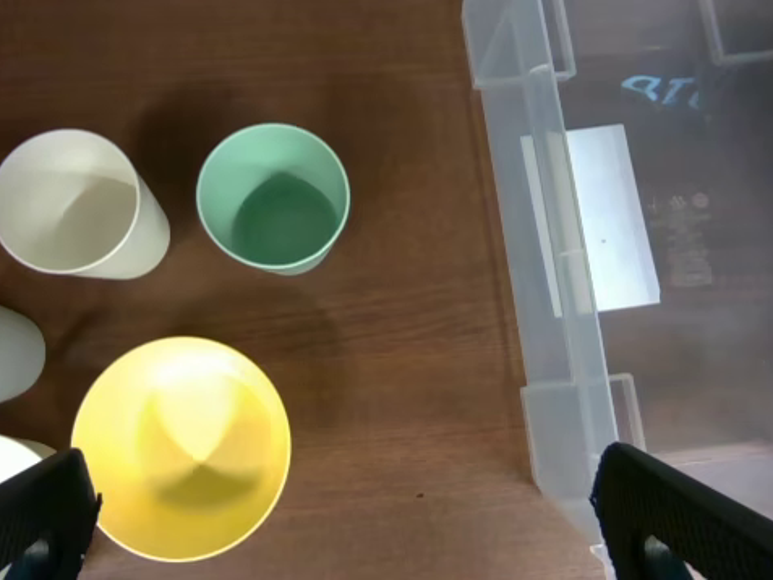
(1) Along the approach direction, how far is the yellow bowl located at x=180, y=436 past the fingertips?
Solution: 18.5 cm
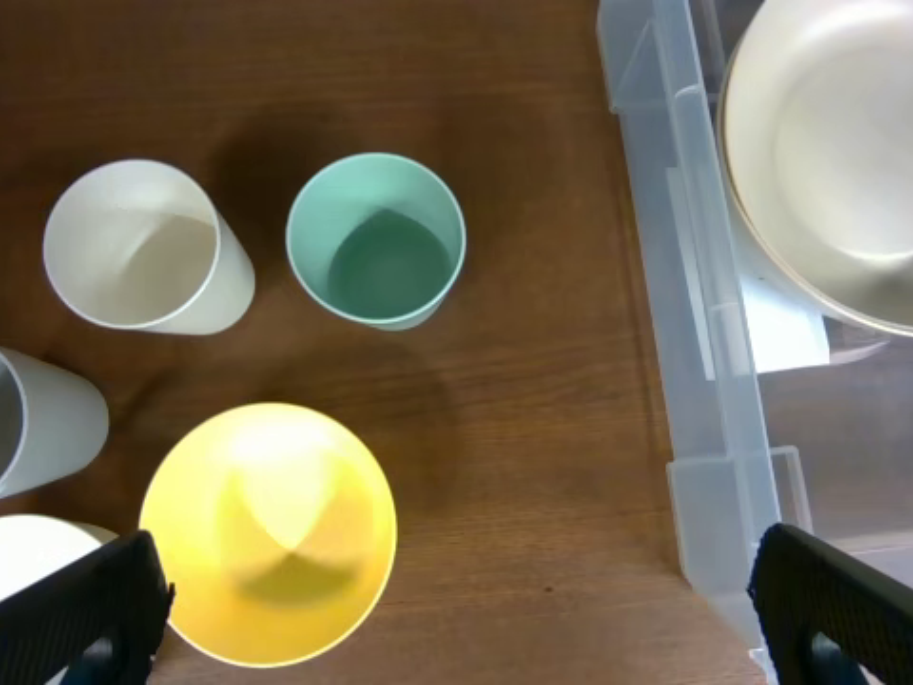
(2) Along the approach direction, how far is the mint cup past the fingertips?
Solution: 26.1 cm
